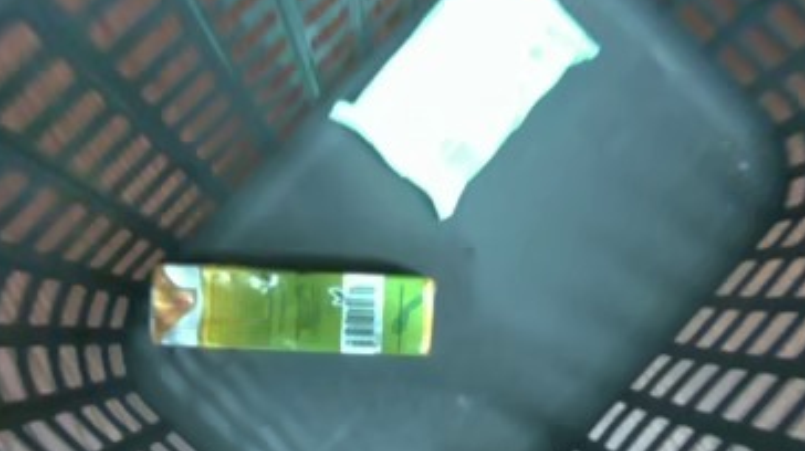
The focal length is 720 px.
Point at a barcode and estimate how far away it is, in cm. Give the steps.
Pixel: (363, 286)
Opposite edges: (362, 275), (362, 352)
Size in pixels = 352 - 275 = 77 px
Real size ≈ 3.7 cm
Distance = focal length · real size / size in pixels = 720 · 3.7 / 77 = 34.6 cm
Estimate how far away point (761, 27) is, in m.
0.37
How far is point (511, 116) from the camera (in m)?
0.41
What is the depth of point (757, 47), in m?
0.38
